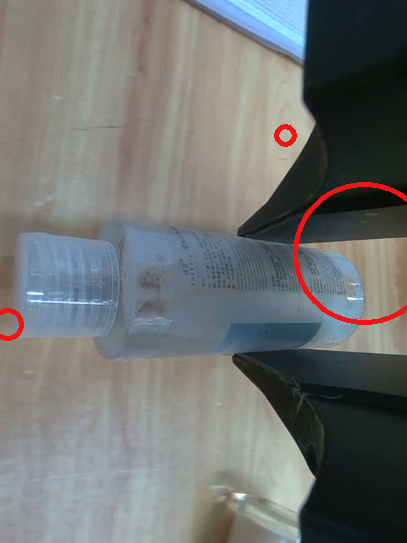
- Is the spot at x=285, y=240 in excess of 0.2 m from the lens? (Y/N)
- N.
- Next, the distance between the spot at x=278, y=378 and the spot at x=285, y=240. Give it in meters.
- 0.056 m.
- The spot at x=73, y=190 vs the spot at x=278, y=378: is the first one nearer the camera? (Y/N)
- N.
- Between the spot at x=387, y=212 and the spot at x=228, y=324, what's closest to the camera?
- The spot at x=387, y=212.
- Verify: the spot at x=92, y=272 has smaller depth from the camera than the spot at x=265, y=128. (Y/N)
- Y.
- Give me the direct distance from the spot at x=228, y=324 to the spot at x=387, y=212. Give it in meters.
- 0.052 m.
